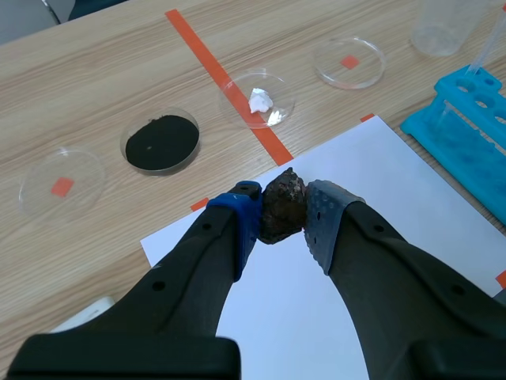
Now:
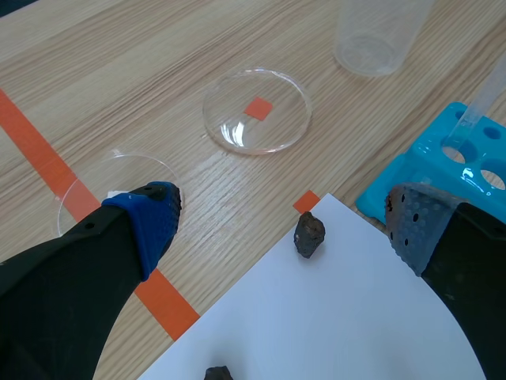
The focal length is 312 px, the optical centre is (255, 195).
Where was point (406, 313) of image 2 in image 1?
[415, 184]
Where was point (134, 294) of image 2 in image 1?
[260, 143]
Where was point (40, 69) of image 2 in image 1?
[212, 15]
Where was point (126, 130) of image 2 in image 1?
[263, 60]
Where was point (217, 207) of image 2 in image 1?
[314, 110]
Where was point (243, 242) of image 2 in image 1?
[326, 131]
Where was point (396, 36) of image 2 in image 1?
[456, 28]
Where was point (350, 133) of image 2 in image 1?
[407, 87]
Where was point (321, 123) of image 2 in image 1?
[389, 77]
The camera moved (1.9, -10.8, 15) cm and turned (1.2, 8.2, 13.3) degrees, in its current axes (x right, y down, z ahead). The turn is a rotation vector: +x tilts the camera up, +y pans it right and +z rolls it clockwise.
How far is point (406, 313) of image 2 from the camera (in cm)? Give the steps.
Same point in image 1: (415, 184)
Lens distortion: small
Corrected for the turn = (415, 184) rotated by (-1.2, -8.2, -13.3) degrees = (357, 162)
Parallax in y = 162 - 313 = -151 px
Pixels from centre = 162 - 195 = -33 px
Depth = (focal length * move down - pixels from centre * move ahead) / parallax = (312 * (-10.8) - (-33) * 15) / (-151) = (-3369.6 - (-495)) / (-151) = -2874.6 / (-151) = 19.0 cm
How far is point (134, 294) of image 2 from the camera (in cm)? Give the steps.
Same point in image 1: (260, 143)
Lens distortion: small
Corrected for the turn = (260, 143) rotated by (-1.2, -8.2, -13.3) degrees = (204, 155)
Parallax in y = 155 - 294 = -139 px
Pixels from centre = 155 - 195 = -40 px
Depth = (focal length * move down - pixels from centre * move ahead) / parallax = (312 * (-10.8) - (-40) * 15) / (-139) = (-3369.6 - (-600)) / (-139) = -2769.6 / (-139) = 19.9 cm
